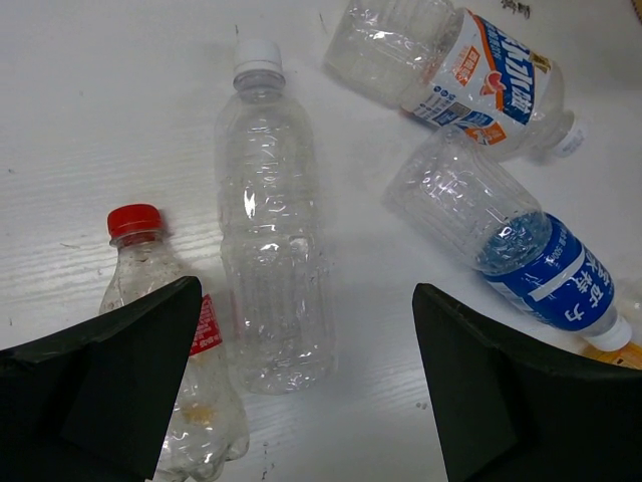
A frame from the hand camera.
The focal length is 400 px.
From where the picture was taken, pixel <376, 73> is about 10.3 inches away.
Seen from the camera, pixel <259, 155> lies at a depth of 10.5 inches.
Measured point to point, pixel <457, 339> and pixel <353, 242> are 7.5 inches apart.
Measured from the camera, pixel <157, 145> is 10.3 inches away.
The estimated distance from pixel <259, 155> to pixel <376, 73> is 3.7 inches.
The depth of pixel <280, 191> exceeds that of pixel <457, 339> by 6.6 inches.
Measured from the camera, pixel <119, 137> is 10.0 inches away.
